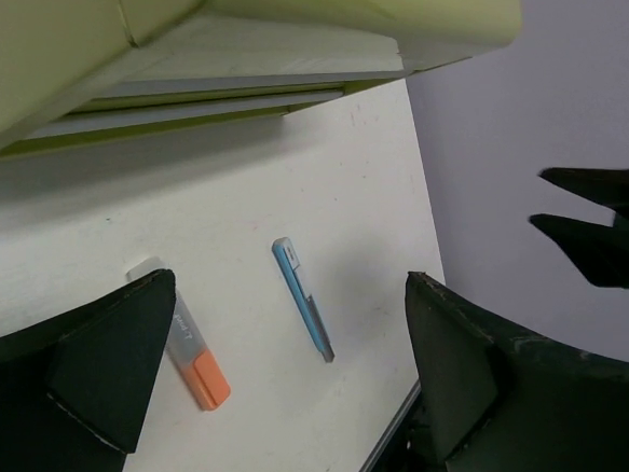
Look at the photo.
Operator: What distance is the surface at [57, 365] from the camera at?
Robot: ~79 mm
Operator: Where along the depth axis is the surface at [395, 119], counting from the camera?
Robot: ~606 mm
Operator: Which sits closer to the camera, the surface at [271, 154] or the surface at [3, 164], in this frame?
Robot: the surface at [3, 164]
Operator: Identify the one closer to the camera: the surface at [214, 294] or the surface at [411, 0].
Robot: the surface at [411, 0]
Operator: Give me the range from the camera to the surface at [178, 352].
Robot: ~283 mm
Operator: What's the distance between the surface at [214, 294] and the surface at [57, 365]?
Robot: ~243 mm
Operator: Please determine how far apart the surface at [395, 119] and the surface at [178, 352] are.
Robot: ~456 mm
